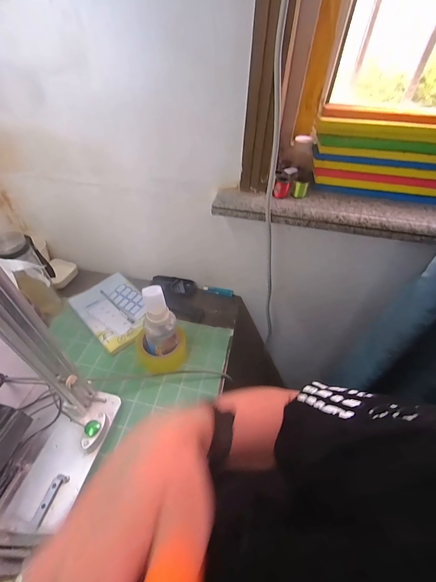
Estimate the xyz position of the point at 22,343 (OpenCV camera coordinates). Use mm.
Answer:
(-236, 63, 327)

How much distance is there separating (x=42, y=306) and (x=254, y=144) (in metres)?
0.566

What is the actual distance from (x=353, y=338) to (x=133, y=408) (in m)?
0.520

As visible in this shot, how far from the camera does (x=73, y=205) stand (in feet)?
2.045

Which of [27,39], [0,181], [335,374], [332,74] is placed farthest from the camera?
[335,374]

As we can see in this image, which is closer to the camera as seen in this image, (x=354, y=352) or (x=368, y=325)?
(x=368, y=325)

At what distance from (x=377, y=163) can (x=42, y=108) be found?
2.021 ft

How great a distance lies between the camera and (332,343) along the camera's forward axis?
0.736m

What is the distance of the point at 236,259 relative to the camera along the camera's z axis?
0.624 metres

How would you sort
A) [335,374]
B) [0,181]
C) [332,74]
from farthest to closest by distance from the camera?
[335,374], [0,181], [332,74]

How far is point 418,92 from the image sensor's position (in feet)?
6.250

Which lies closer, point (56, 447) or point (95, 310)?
point (56, 447)

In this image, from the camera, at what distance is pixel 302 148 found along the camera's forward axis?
1.763 ft

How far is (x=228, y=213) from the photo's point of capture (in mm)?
500

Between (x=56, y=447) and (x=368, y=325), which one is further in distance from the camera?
(x=368, y=325)

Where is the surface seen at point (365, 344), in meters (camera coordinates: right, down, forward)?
(0.340, 0.125, 0.627)

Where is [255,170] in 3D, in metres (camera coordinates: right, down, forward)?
(0.067, -0.211, 0.477)

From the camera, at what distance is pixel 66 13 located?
0.391m

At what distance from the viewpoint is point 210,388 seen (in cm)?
54.5

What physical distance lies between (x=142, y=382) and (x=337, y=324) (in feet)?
1.604

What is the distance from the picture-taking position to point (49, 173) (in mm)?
580

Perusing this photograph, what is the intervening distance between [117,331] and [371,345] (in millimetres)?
573
